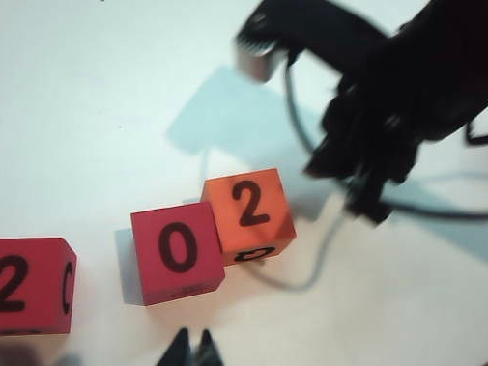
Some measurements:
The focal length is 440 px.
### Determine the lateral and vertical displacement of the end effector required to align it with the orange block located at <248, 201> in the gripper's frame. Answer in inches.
Right: 0.6in, then down: 3.1in

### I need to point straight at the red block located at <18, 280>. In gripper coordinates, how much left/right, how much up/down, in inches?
Left: 4.5in, then down: 3.7in

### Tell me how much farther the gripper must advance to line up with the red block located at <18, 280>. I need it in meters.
0.122m

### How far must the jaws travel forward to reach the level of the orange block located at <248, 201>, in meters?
0.179m

